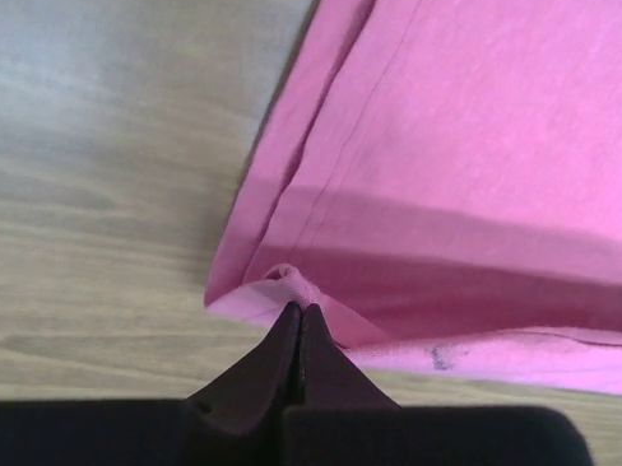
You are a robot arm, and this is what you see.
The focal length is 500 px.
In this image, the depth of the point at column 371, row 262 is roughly 21.9 centimeters.
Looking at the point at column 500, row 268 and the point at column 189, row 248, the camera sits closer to the point at column 189, row 248.
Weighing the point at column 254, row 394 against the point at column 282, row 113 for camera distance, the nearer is the point at column 254, row 394.
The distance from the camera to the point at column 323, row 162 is 18.3 centimeters.
